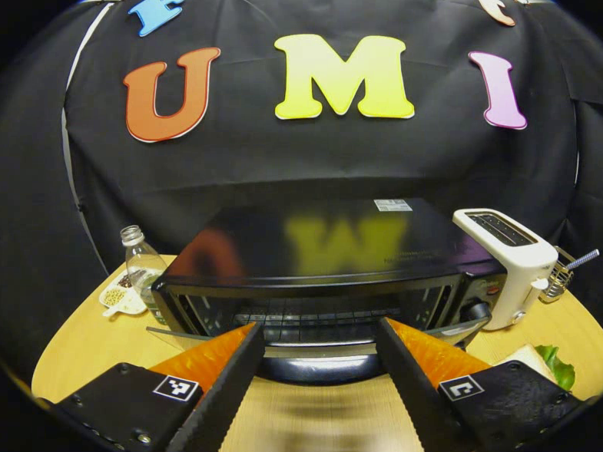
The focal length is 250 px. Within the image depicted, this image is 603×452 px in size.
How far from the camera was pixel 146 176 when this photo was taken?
1.874 ft

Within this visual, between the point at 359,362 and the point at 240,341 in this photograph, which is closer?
the point at 240,341

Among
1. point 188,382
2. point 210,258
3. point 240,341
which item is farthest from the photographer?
point 210,258

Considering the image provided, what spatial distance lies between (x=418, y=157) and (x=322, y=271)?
0.496m

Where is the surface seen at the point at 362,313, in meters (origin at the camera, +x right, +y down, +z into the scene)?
(0.080, 0.135, 0.304)

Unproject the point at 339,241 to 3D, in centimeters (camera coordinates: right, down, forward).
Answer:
(3.6, 1.7, 23.0)

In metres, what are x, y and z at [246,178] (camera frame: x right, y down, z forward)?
(-0.133, -0.130, 0.572)

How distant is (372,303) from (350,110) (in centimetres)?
48.2

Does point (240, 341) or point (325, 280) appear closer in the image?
point (240, 341)

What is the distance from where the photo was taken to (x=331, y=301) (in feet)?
1.060

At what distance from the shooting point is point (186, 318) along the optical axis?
0.689 ft

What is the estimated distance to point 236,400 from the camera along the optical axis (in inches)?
3.32

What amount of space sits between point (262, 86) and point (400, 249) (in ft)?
1.789

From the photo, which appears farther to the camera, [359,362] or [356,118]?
[356,118]

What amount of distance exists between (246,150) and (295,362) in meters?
0.509

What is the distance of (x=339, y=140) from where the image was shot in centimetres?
53.8

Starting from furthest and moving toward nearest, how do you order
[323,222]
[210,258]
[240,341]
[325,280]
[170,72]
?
[170,72] > [323,222] > [210,258] > [325,280] > [240,341]

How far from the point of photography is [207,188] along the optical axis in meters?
0.582

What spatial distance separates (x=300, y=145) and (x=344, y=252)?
0.417 metres

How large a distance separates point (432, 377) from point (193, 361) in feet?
0.364

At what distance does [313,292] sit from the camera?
0.562ft

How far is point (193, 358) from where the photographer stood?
0.097 m

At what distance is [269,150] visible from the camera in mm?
552
